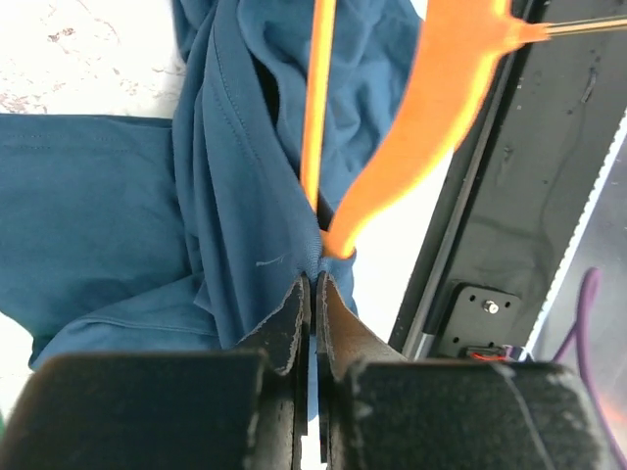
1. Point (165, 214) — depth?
Around 24.2 centimetres
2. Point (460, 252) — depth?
Around 31.9 centimetres
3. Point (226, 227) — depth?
Around 18.4 centimetres
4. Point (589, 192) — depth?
Around 33.9 centimetres
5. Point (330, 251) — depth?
Around 15.0 centimetres
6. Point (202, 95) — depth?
Around 18.3 centimetres
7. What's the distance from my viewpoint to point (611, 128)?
Around 32.6 centimetres
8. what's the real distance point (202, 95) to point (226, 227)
Around 6.5 centimetres
